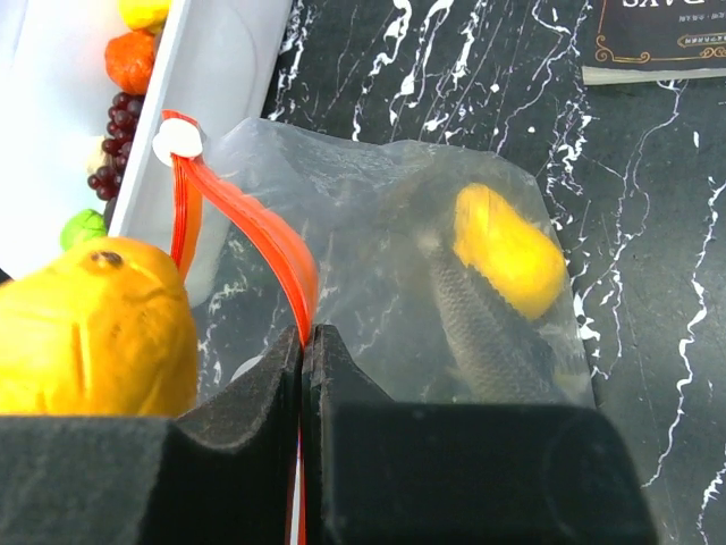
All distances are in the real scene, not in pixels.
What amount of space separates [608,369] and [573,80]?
0.205 metres

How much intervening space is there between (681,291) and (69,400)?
333 mm

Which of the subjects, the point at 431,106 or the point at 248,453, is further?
the point at 431,106

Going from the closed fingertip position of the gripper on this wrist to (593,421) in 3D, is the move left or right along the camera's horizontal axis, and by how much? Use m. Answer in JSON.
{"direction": "right", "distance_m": 0.033}

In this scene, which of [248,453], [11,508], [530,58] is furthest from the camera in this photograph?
[530,58]

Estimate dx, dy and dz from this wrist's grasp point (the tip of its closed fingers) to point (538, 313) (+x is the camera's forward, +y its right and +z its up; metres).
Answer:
(0.197, 0.137, -0.010)

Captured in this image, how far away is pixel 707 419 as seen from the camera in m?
0.295

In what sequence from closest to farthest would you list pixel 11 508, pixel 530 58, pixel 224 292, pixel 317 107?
pixel 11 508 → pixel 530 58 → pixel 317 107 → pixel 224 292

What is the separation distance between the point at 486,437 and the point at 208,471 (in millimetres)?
26

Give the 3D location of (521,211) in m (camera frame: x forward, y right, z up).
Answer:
(0.361, 0.113, 0.044)

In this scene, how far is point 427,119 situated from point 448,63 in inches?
1.97

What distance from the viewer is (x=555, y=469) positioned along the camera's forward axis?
32mm

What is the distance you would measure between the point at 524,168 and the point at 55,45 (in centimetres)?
56.6

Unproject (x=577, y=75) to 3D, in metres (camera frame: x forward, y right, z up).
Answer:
(0.362, 0.153, 0.141)

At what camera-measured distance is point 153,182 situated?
0.416 m

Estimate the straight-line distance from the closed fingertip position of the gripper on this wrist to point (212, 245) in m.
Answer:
0.389

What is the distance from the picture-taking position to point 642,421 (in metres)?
0.311

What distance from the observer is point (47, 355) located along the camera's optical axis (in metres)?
0.101

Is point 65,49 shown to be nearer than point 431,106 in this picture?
No

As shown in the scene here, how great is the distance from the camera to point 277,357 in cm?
11.6

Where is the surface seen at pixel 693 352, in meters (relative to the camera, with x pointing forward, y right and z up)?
(0.303, 0.197, -0.048)

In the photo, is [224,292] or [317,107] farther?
[224,292]

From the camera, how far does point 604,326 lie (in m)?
0.330

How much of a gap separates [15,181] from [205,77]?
12.51 inches

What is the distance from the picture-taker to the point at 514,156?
0.378 metres

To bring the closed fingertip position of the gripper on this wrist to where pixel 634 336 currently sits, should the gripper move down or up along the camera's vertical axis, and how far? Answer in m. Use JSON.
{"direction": "down", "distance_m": 0.022}

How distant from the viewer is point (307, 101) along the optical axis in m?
0.498
